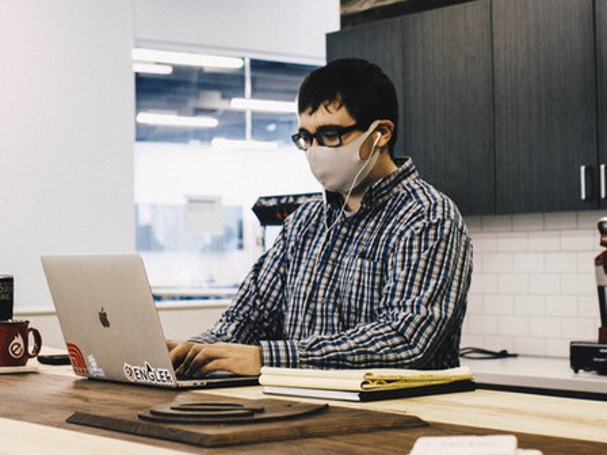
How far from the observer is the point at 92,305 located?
1.97 m

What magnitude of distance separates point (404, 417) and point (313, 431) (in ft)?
0.48

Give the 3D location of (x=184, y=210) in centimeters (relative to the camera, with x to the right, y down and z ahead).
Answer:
(-66, -9, 646)

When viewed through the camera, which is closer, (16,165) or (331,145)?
(331,145)

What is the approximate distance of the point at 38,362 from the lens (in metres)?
2.42

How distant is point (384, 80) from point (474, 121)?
1521 mm

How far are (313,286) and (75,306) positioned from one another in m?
0.72

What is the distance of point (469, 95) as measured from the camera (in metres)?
4.05

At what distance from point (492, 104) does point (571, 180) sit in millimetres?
415

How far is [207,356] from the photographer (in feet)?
6.54

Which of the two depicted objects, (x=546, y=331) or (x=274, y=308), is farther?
(x=546, y=331)

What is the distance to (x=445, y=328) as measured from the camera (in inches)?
90.2

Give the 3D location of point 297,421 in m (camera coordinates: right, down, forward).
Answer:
(-0.01, 0.24, 1.42)

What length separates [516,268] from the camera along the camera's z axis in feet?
13.7

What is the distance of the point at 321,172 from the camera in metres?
2.53

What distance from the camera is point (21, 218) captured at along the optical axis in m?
5.78

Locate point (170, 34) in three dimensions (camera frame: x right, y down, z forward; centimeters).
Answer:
(-72, -104, 630)

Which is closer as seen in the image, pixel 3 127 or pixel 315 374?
pixel 315 374

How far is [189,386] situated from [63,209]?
13.6 feet

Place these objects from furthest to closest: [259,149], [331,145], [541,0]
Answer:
[259,149]
[541,0]
[331,145]

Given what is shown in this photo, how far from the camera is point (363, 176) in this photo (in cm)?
254

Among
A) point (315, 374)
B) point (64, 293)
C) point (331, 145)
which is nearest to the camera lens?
point (315, 374)

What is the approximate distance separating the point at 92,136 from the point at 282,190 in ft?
4.30
